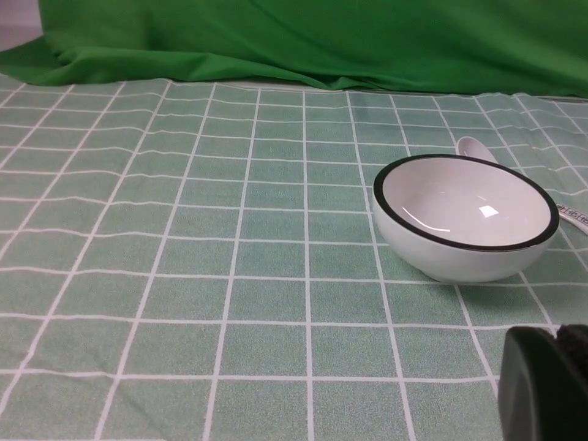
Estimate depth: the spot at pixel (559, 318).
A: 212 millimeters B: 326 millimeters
B
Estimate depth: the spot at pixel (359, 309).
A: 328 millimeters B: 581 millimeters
A
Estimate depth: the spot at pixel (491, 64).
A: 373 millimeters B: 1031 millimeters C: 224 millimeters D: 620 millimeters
D
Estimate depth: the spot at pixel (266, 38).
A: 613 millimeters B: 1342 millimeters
A
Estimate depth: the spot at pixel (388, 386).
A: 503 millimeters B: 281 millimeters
B
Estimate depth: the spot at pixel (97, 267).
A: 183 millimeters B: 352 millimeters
B
